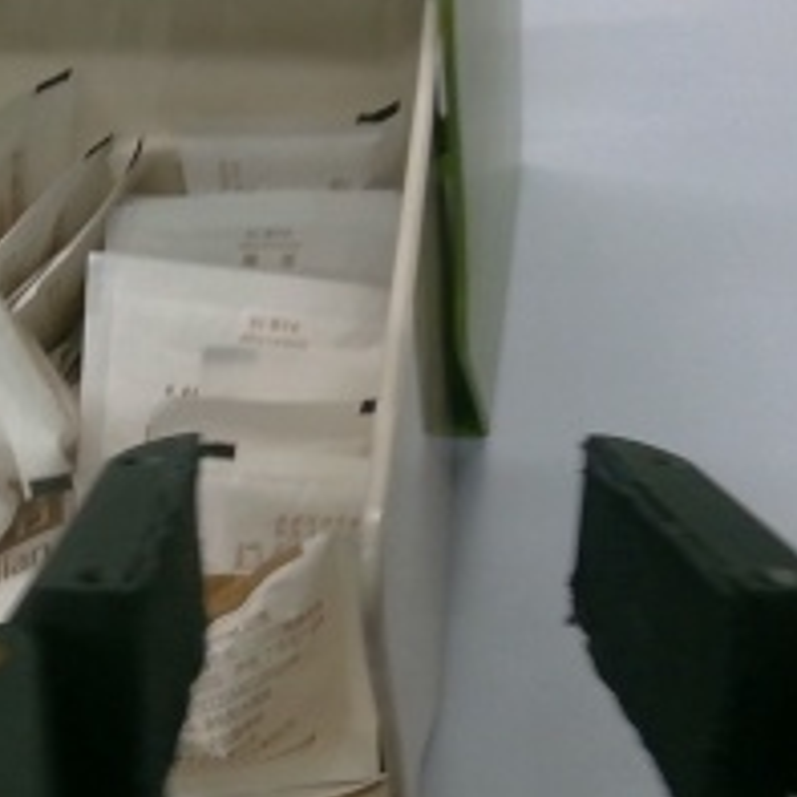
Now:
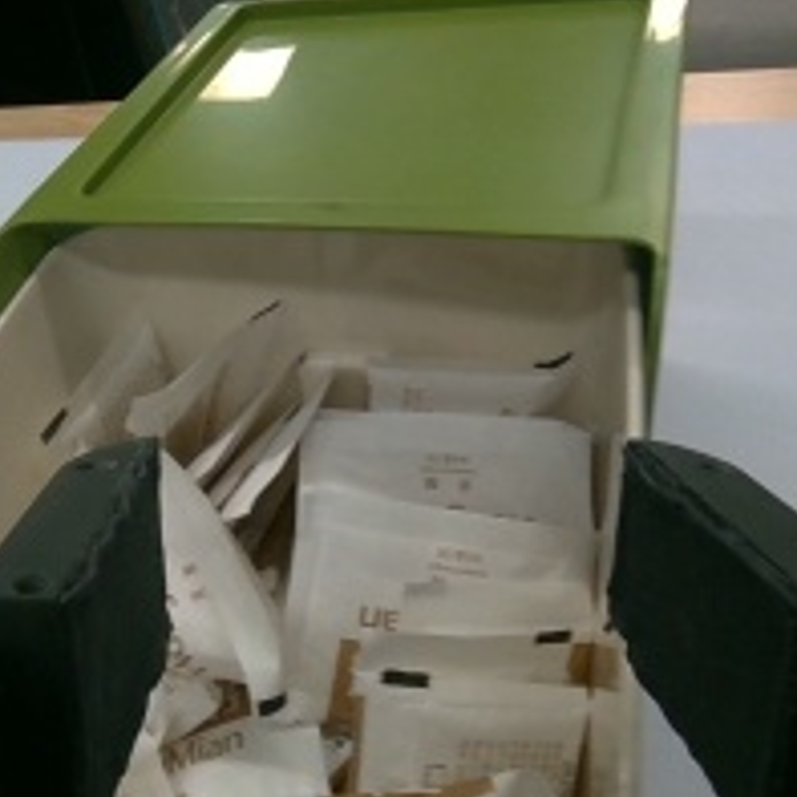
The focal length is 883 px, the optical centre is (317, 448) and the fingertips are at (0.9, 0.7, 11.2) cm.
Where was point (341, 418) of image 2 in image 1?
[154, 203]
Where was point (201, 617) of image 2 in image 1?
out of view
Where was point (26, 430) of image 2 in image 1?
out of view
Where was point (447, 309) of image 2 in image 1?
[256, 60]
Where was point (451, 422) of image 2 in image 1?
[274, 199]
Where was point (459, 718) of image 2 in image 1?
[274, 493]
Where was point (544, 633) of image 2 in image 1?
[367, 400]
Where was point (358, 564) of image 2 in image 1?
[159, 339]
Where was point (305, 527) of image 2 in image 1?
[94, 301]
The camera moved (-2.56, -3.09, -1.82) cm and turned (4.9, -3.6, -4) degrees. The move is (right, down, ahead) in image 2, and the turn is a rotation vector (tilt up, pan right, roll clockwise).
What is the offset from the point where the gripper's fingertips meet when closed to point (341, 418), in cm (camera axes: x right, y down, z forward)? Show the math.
In image 1: (154, 203)
Lens distortion: small
Without the rotation = (154, 203) rotated by (-4.9, 3.6, 4) degrees = (228, 276)
Parallax in y = 276 - 418 = -142 px
Pixels from centre = 276 - 448 = -172 px
Depth = (focal length * move down - pixels from centre * move ahead) / parallax = (883 * (-3.09) - (-172) * (-1.82)) / (-142) = (-2728.47 - 313.04) / (-142) = -3041.51 / (-142) = 21.4 cm
Right of the camera = (x - centre x) * depth / focal length = (341 - 317) * 21.4 / 883 = 0.6 cm
Down from the camera = (y - centre y) * depth / focal length = (418 - 448) * 21.4 / 883 = -0.7 cm
From the fingertips = (right, down, depth) - fingertips = (0.6, -0.7, 21.4) - (0.9, 0.7, 11.2) = (-0.3, -1.4, 10.2) cm
Between the fingers? no
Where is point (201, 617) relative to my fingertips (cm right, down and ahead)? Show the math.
In image 1: out of view, so can't triangulate
Estimated depth ~ 17.3 cm
Right of the camera = (x - centre x) * depth / focal length = (201 - 317) * 17.3 / 883 = -2.3 cm
Down from the camera = (y - centre y) * depth / focal length = (617 - 448) * 17.3 / 883 = 3.3 cm
From the fingertips = (right, down, depth) - fingertips = (-2.3, 3.3, 17.3) - (0.9, 0.7, 11.2) = (-3.2, 2.6, 6.1) cm
Between the fingers? no
